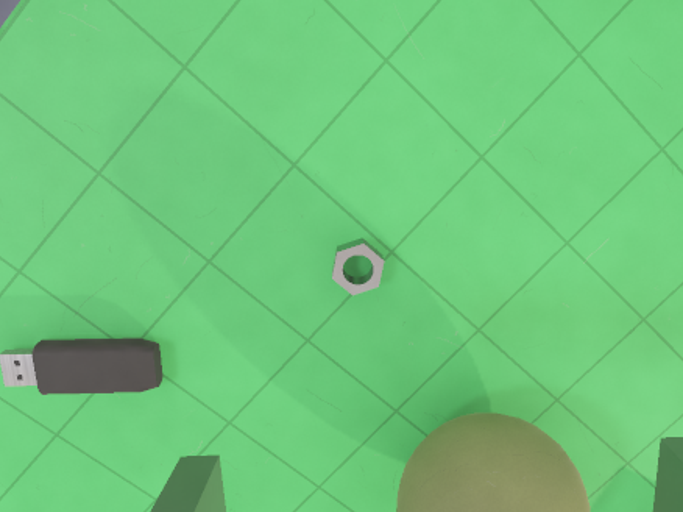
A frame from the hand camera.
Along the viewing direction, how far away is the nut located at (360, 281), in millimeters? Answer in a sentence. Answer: The distance between the lens and the nut located at (360, 281) is 201 mm.
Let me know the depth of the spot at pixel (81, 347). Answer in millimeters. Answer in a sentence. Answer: The spot at pixel (81, 347) lies at roughly 203 mm from the camera.
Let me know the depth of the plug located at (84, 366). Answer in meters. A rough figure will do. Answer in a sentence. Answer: The camera is separated from the plug located at (84, 366) by 0.20 m.
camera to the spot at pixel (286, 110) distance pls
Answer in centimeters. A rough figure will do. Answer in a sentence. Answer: The spot at pixel (286, 110) has a depth from the camera of 19 cm.
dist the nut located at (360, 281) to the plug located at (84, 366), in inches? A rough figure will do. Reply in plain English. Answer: Straight-line distance, the nut located at (360, 281) to the plug located at (84, 366): 4 in.
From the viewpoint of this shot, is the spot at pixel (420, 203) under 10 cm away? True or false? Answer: False.
